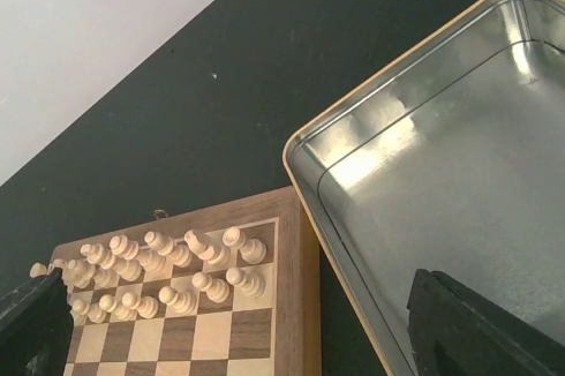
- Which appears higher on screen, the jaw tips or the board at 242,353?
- The jaw tips are higher in the image.
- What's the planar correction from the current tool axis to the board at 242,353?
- In its own frame, the gripper should go toward the board at 242,353 by 0.2 inches to the right and 6.6 inches down.
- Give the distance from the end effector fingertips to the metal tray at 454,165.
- From the end effector fingertips to the metal tray it is 9.4 inches.
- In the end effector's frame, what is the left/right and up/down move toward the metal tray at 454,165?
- The alignment correction needed for the metal tray at 454,165 in the gripper's own frame is 5.5 inches to the right and 2.7 inches down.
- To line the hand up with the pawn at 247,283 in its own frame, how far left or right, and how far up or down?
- In the gripper's frame, pointing the fingers straight at the pawn at 247,283 calls for a shift of 0.3 inches to the right and 5.4 inches down.
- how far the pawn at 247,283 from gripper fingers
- The straight-line distance between the gripper tips and the pawn at 247,283 is 8.0 inches.
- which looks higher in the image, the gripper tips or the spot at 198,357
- In the image, the gripper tips appear higher than the spot at 198,357.
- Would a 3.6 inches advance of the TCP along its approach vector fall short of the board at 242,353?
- Yes.
